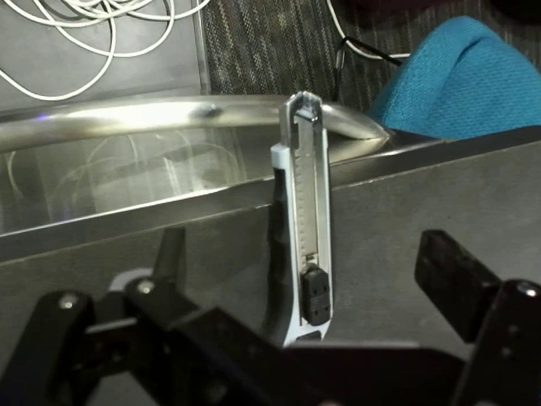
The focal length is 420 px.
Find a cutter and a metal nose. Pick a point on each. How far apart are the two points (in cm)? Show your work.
Cutter: pixel (305, 219), depth: about 24.1 cm
Metal nose: pixel (304, 114), depth: about 22.4 cm
Offset across the image: about 5.6 cm
Depth offset = 24.1 - 22.4 = 1.7 cm
Total distance = sqrt(offset across the image^2 + depth offset^2) = sqrt(5.6^2 + 1.7^2) = 5.9 cm
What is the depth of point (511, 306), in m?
0.10
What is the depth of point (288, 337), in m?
0.27
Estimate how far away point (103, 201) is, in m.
0.28
